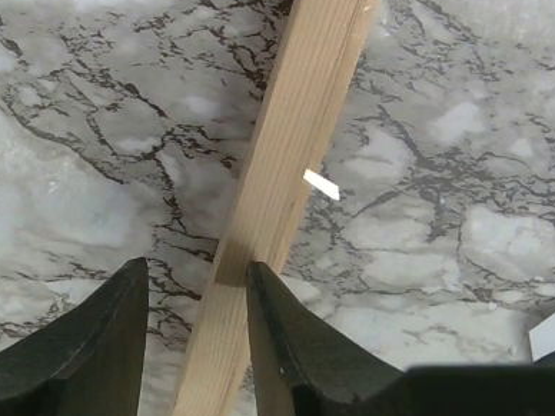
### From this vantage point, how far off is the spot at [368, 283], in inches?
7.3 inches from the camera.

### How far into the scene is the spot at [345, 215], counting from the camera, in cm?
Roughly 17.4 centimeters.

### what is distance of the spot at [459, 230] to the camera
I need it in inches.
Estimated at 7.2 inches.

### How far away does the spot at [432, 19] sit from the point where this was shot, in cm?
15.3 centimeters from the camera.

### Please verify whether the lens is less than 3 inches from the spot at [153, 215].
no

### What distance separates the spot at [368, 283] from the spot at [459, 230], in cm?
I'd say 3.3 centimeters.

